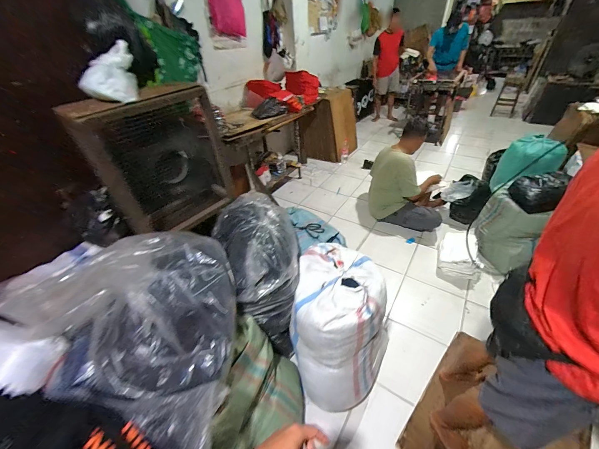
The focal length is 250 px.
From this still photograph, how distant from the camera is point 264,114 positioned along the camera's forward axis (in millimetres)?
2507

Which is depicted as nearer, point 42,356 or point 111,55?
point 42,356

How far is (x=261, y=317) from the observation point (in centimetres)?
108.5

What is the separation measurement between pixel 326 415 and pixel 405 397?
40.9 cm

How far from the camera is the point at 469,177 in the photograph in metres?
2.383

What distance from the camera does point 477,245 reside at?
189.3 cm

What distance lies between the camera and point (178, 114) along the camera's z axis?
1043 mm

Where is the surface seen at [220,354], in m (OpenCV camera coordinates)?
(-0.231, 0.379, 0.734)

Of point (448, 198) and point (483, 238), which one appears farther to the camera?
point (448, 198)

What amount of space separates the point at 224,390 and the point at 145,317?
12.03 inches

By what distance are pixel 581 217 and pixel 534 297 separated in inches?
8.94

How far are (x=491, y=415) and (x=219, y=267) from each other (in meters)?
1.042

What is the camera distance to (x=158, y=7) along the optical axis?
69.28 inches

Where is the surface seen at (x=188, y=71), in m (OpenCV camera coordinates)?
(-0.590, -0.814, 1.344)

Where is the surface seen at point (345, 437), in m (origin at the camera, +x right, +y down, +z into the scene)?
(0.215, 1.005, 1.188)

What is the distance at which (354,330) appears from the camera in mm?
941

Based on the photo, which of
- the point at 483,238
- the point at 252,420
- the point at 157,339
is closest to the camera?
the point at 157,339

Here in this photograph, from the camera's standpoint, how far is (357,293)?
3.417 feet

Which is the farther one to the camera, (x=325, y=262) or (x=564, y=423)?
(x=325, y=262)

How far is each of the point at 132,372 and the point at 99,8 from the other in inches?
46.63

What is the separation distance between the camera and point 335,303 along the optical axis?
40.44 inches

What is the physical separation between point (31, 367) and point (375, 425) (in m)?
1.369

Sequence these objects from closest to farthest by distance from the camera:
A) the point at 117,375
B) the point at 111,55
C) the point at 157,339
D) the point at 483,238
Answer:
the point at 117,375 → the point at 157,339 → the point at 111,55 → the point at 483,238
